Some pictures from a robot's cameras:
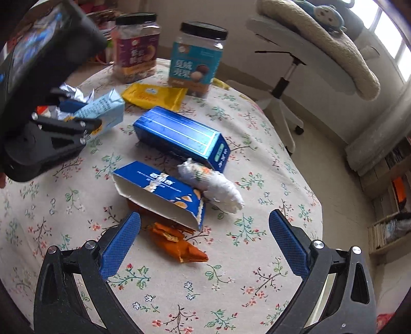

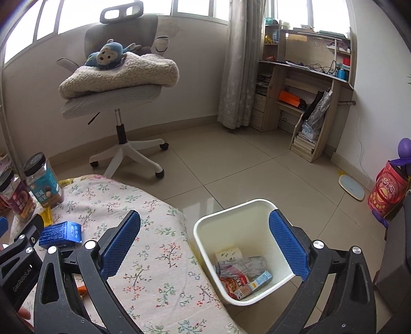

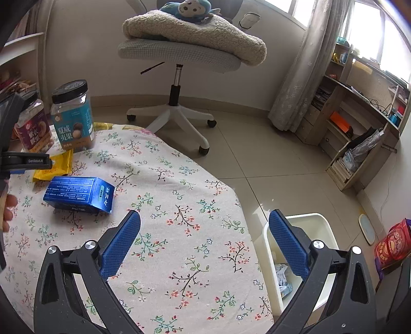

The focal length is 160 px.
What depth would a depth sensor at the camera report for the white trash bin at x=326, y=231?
299 mm
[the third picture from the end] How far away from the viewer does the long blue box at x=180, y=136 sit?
197 mm
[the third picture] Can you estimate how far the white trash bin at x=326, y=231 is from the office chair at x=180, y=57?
683 mm
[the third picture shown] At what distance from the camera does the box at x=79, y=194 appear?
191 mm
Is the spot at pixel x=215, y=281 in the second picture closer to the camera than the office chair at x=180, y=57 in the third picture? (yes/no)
Yes
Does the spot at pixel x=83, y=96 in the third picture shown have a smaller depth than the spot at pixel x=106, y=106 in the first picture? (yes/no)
No
